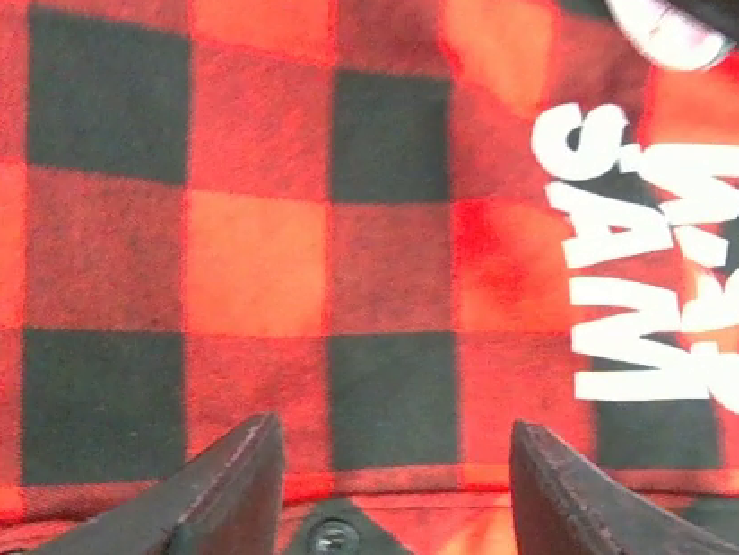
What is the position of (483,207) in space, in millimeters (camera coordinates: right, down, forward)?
(34, -20, 230)

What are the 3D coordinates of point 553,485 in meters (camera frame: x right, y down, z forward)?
(0.026, 0.029, 0.105)

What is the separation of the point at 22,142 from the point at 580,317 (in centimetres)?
15.4

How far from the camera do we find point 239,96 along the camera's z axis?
218mm

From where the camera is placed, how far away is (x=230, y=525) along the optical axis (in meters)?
0.104

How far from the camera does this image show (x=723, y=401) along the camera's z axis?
22.1 centimetres

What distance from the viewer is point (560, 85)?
25.5 centimetres

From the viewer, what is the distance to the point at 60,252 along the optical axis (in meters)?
0.199

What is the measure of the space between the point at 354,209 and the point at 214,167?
1.61 inches

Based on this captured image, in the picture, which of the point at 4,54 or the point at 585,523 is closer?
the point at 585,523

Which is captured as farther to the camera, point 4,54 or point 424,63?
point 424,63

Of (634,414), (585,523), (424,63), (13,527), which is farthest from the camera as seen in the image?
(424,63)

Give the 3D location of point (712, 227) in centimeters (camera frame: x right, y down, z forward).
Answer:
(12.0, -1.7, 26.5)

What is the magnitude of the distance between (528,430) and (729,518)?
0.111 meters

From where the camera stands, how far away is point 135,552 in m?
0.081

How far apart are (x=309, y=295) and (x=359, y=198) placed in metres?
0.032

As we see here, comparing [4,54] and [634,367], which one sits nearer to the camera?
[4,54]

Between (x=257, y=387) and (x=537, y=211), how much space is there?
0.096 meters

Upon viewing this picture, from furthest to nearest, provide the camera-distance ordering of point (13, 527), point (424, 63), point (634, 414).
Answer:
point (424, 63), point (634, 414), point (13, 527)

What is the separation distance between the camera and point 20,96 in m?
0.196

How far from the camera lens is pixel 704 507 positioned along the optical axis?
0.207 metres

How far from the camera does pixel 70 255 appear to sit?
0.200 metres

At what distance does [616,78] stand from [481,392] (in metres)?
0.116
